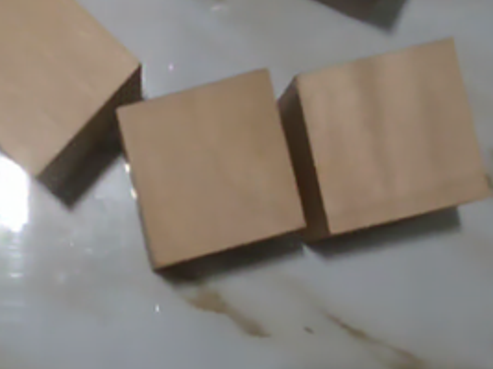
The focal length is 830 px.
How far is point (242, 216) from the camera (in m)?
0.305
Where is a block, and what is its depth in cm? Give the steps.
Position in the image: (200, 133)
Endpoints: (190, 89), (230, 248)
Span in pixels = √((230 - 190)² + (248 - 89)²) = 164 px
Physical span ≈ 6.0 cm
Depth = focal length · physical span / span in pixels = 830 · 6.0 / 164 = 30.4 cm
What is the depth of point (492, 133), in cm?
36.3
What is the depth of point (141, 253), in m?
0.363
